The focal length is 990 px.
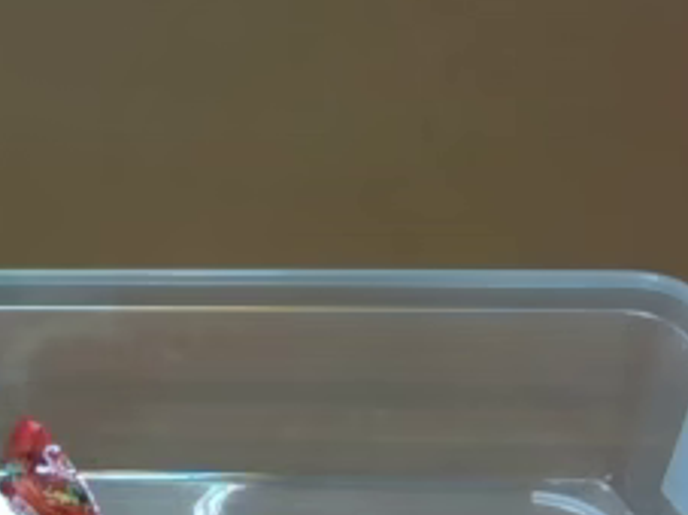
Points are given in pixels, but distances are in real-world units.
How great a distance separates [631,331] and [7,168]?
350mm

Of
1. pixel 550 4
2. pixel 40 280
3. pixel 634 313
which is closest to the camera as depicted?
pixel 40 280

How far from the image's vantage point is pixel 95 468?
16.93 inches

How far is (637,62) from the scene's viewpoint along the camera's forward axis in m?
0.61

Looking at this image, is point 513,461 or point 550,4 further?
point 550,4

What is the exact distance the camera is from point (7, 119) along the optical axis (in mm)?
559

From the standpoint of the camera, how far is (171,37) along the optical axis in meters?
0.56

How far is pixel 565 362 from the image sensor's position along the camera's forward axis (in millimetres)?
441

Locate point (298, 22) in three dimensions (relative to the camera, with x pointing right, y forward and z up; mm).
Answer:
(-28, 568, 130)

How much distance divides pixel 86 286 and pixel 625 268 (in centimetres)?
37.5

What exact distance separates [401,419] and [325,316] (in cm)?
6.0

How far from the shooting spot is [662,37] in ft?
1.99

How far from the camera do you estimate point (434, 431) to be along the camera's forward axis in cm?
44.6

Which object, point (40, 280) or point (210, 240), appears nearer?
point (40, 280)

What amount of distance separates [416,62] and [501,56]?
4.6 cm

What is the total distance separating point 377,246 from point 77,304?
263 mm

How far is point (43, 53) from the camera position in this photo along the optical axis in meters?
0.55

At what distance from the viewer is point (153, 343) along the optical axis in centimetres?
41.2

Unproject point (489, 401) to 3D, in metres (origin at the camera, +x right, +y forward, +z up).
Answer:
(0.059, 0.444, -0.062)

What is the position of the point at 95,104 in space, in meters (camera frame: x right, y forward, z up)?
(-0.144, 0.565, 0.090)

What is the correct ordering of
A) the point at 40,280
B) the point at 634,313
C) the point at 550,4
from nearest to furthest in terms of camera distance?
the point at 40,280
the point at 634,313
the point at 550,4

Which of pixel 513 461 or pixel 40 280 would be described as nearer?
pixel 40 280

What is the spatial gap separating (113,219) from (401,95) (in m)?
0.18
